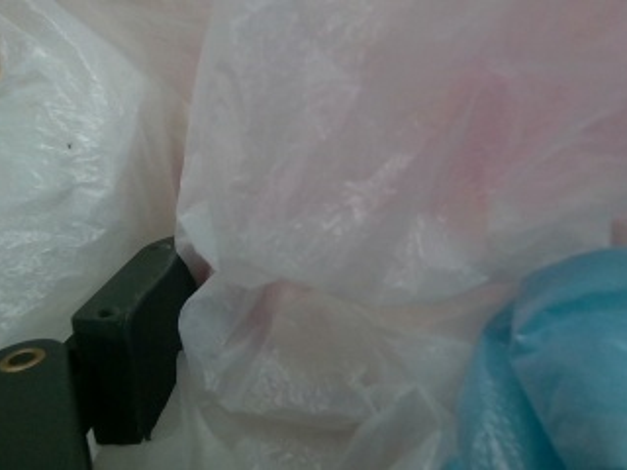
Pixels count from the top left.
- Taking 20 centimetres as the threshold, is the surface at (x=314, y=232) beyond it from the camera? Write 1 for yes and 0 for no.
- 0
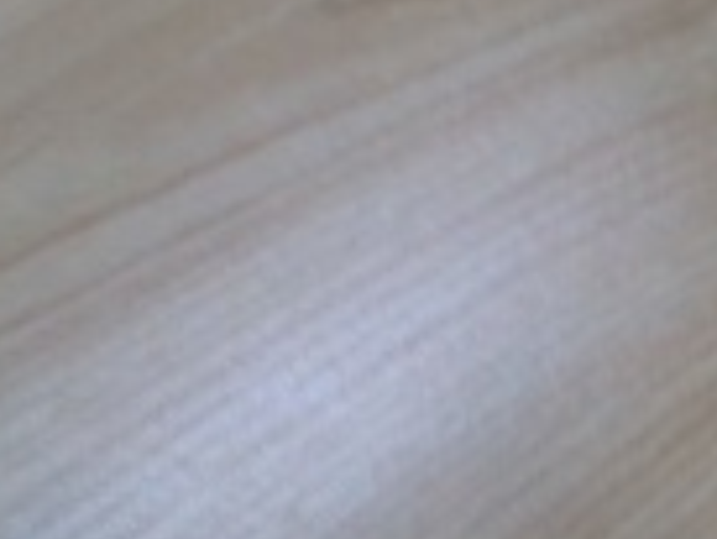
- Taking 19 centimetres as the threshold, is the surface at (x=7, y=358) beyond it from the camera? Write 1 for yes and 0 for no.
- 0
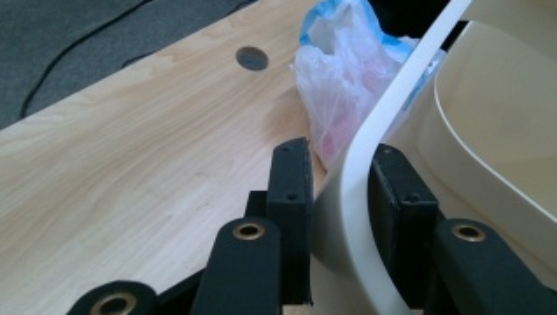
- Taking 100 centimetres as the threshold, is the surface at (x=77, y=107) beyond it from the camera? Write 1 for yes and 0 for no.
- 0
